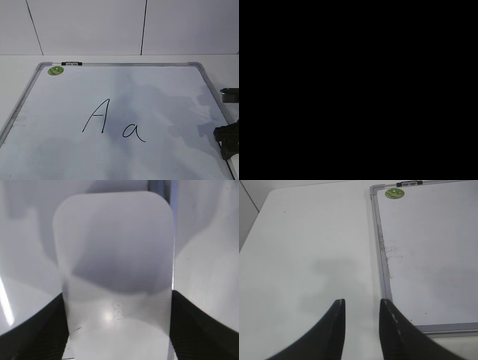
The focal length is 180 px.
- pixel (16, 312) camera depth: 14.3 centimeters
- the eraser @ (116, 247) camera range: 9.2 centimeters
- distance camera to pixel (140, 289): 9.9 centimeters
